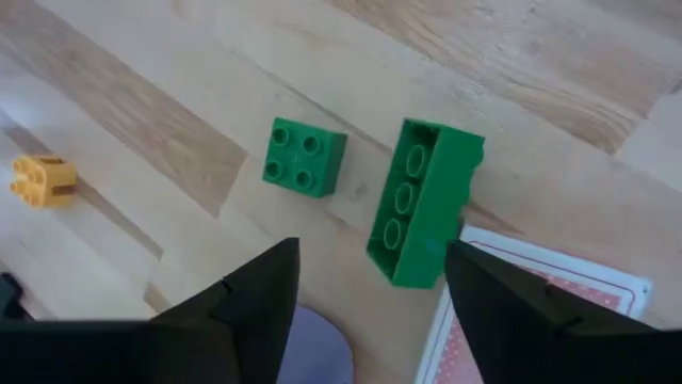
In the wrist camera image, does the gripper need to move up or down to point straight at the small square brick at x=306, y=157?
up
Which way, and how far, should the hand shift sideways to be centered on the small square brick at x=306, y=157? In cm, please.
2.7 left
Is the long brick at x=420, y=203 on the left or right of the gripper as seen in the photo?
right
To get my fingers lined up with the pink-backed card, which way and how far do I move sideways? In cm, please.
4.0 right
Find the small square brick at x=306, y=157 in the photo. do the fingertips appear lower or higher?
lower
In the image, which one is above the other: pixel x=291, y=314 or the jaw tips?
the jaw tips
